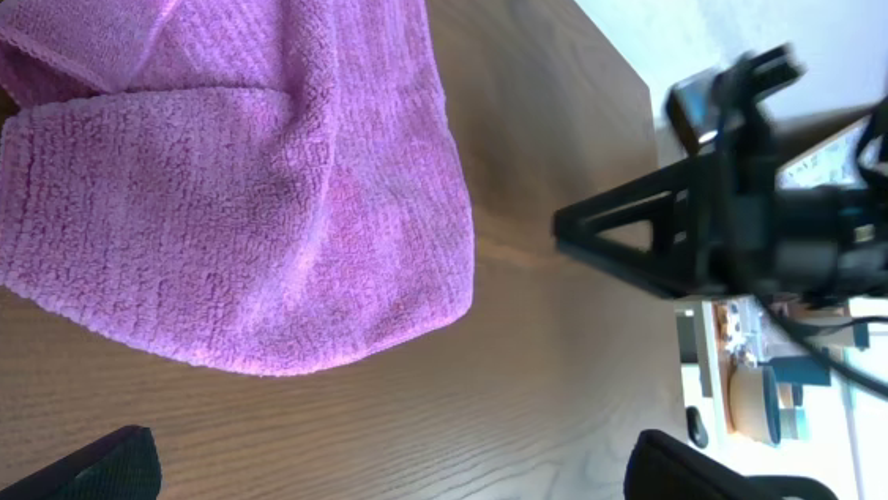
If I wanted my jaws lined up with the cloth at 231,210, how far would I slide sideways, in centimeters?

Left 6.4cm.

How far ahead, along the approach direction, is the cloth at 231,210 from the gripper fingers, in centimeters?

~13.0cm.

